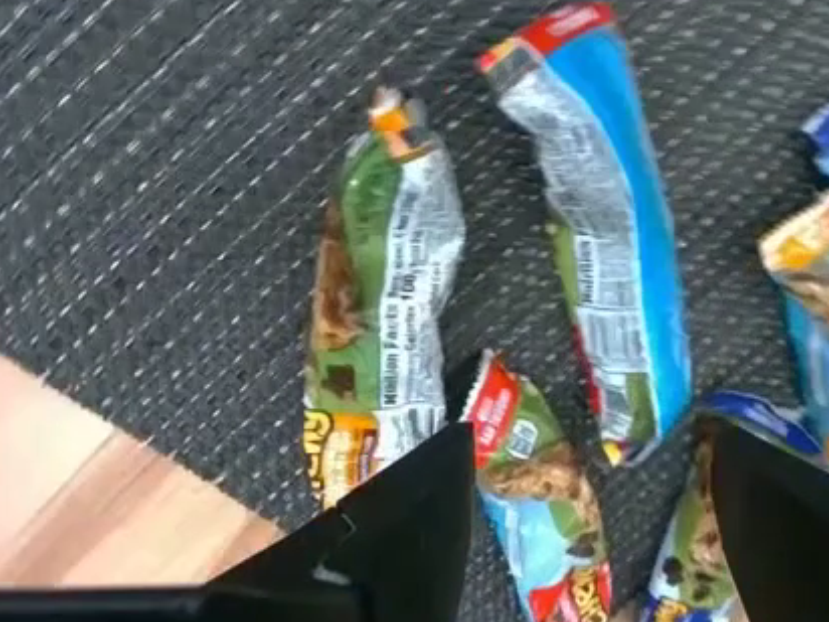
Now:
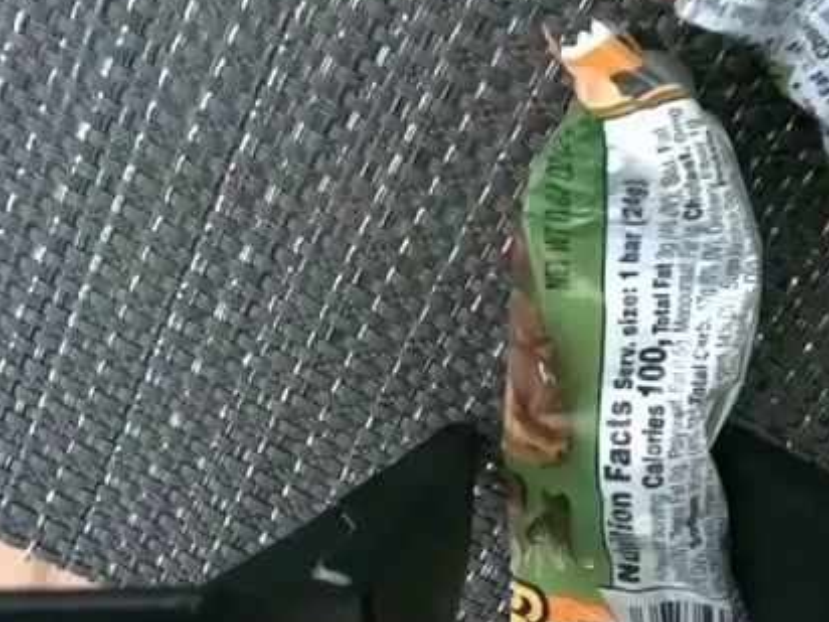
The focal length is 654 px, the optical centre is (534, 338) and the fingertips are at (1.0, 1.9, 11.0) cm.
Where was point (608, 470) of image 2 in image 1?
[385, 343]
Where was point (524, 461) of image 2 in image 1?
[323, 346]
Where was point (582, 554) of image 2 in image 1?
[360, 395]
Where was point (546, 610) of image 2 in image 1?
[332, 426]
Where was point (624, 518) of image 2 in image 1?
[394, 367]
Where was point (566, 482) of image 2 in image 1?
[354, 355]
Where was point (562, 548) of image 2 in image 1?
[346, 393]
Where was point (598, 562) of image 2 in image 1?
[371, 397]
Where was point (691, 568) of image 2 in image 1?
[426, 390]
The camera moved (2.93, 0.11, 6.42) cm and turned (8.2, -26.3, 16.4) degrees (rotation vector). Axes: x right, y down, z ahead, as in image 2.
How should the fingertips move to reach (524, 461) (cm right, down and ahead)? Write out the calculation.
Match in image 1: (323, 346)
Lens distortion: small
Without the rotation = (323, 346) rotated by (-8.2, 26.3, -16.4) degrees = (651, 454)
Disparity in x = 651 - 524 = 127 px
Pixels from centre = 651 - 534 = 117 px
Depth = (focal length * move right - pixels from centre * move ahead) / disparity = (654 * 2.93 - 117 * 6.42) / 127 = (1916.22 - 751.14) / 127 = 1165.08 / 127 = 9.2 cm
Right of the camera = (x - centre x) * depth / focal length = (524 - 534) * 9.2 / 654 = -0.1 cm
Down from the camera = (y - centre y) * depth / focal length = (461 - 338) * 9.2 / 654 = 1.7 cm
Offset = (right, down, depth) - fingertips = (-0.1, 1.7, 9.2) - (1.0, 1.9, 11.0) = (-1.1, -0.2, -1.8) cm
Between the fingers? yes
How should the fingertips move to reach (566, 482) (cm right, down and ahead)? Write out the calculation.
Match in image 1: (354, 355)
Lens distortion: small
Without the rotation = (354, 355) rotated by (-8.2, 26.3, -16.4) degrees = (682, 456)
Disparity in x = 682 - 566 = 116 px
Pixels from centre = 682 - 534 = 148 px
Depth = (focal length * move right - pixels from centre * move ahead) / disparity = (654 * 2.93 - 148 * 6.42) / 116 = (1916.22 - 950.16) / 116 = 966.06 / 116 = 8.3 cm
Right of the camera = (x - centre x) * depth / focal length = (566 - 534) * 8.3 / 654 = 0.4 cm
Down from the camera = (y - centre y) * depth / focal length = (482 - 338) * 8.3 / 654 = 1.8 cm
Offset = (right, down, depth) - fingertips = (0.4, 1.8, 8.3) - (1.0, 1.9, 11.0) = (-0.6, -0.1, -2.7) cm
Between the fingers? yes
